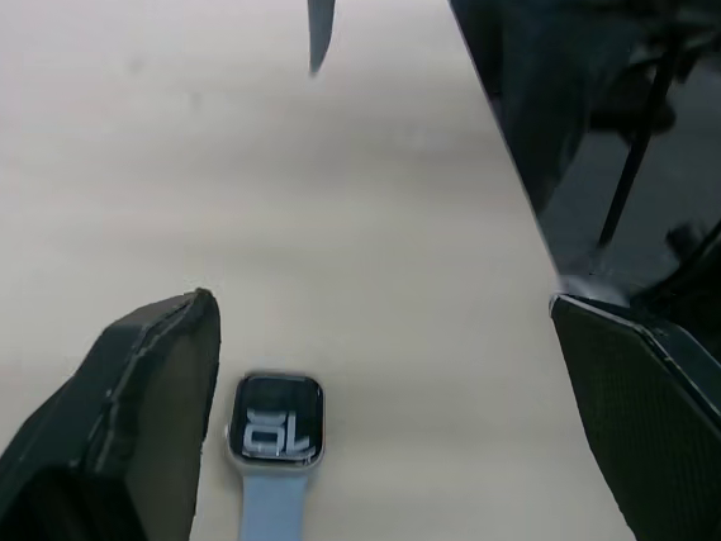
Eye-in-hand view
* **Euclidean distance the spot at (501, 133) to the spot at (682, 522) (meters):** 0.309
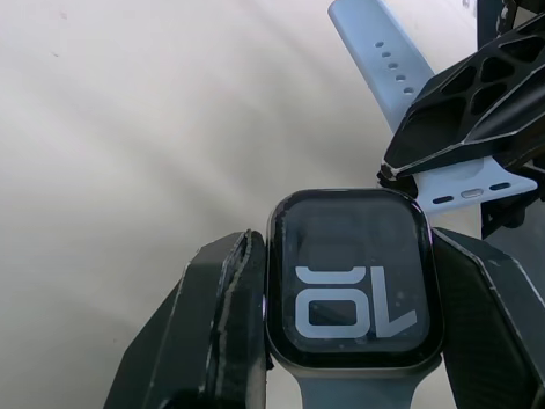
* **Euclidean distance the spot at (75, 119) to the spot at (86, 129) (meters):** 0.004
